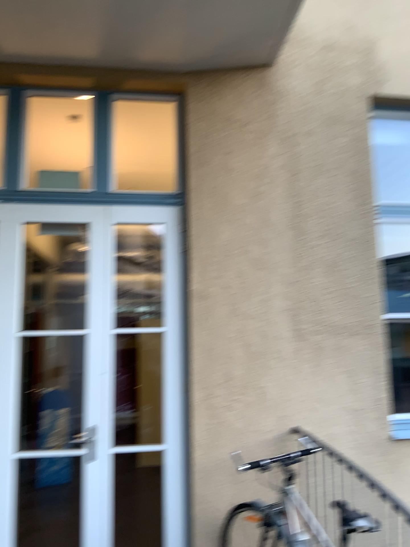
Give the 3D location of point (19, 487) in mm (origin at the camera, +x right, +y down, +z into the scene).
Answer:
(-1967, 2335, 4836)

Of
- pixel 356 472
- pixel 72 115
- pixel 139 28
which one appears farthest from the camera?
pixel 72 115

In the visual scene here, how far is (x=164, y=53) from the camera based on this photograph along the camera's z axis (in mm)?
3113

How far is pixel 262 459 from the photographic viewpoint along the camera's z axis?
2.98 m

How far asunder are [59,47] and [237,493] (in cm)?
314

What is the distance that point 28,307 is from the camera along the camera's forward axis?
3.15m

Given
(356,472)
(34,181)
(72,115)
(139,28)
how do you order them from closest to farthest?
(139,28) < (356,472) < (34,181) < (72,115)

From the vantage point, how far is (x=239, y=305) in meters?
3.10

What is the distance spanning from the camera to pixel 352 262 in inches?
127

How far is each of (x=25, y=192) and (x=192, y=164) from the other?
1.19 meters

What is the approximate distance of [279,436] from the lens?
301 centimetres

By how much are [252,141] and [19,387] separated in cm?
233

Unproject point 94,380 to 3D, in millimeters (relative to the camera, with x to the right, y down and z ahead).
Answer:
(-751, 768, 3098)

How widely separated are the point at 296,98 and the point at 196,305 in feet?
5.55

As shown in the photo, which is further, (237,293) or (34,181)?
(34,181)

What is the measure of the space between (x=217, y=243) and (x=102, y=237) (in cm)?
81

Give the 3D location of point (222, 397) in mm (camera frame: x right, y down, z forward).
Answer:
(119, 859, 3010)

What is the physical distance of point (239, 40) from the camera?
3.07m

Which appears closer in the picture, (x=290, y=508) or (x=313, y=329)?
(x=290, y=508)

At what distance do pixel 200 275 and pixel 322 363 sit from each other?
1.02 meters

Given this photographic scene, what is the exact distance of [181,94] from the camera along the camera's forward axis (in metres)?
3.34

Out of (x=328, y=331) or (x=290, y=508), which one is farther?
(x=328, y=331)

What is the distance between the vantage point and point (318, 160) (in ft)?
10.8
